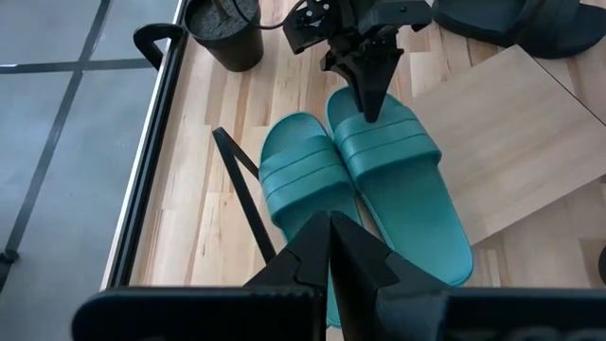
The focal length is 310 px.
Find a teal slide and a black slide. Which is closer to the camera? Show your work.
Teal slide: at (388, 148), depth ≈ 33.0 cm
Black slide: at (556, 27), depth ≈ 43.1 cm
Compare the depths: 33.0 < 43.1
Answer: teal slide
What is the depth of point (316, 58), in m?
0.528
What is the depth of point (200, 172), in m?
0.484
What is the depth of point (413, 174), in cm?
34.2
